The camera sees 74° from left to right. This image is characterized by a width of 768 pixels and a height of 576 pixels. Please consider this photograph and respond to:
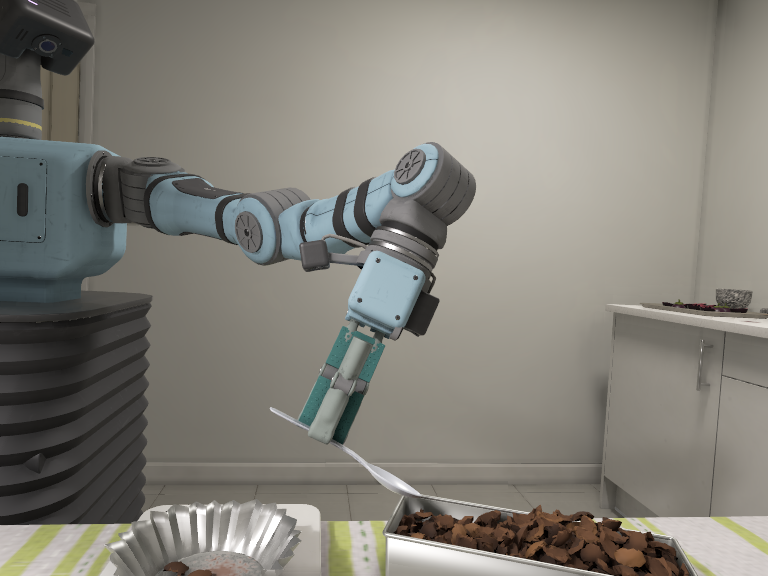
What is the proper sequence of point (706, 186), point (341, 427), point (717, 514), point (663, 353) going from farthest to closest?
point (706, 186) → point (663, 353) → point (717, 514) → point (341, 427)

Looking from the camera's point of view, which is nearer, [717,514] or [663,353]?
[717,514]

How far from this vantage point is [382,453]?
2.405m

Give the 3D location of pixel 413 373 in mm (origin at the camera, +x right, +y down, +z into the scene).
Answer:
(139, 402, 2404)

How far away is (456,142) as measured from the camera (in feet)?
7.788

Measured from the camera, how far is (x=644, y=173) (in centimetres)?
250.1

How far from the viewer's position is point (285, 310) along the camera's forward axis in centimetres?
231.3

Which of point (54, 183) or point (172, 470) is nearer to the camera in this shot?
point (54, 183)

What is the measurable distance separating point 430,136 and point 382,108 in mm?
252

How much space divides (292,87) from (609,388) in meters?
1.929

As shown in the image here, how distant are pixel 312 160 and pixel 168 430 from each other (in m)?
1.363

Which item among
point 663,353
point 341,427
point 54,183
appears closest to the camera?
point 341,427

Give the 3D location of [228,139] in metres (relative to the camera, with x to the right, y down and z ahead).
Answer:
(-0.681, -0.651, 2.243)

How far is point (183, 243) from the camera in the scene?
7.353ft

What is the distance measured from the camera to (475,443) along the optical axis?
2461mm

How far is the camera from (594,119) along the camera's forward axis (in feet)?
8.052

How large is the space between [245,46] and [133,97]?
1.724ft

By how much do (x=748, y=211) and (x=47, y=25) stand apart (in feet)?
8.526

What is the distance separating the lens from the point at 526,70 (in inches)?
94.44

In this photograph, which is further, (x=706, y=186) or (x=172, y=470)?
(x=706, y=186)

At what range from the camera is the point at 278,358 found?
2320 mm

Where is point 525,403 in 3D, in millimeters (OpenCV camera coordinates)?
(687, 560, 2483)

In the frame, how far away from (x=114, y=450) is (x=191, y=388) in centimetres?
150.3
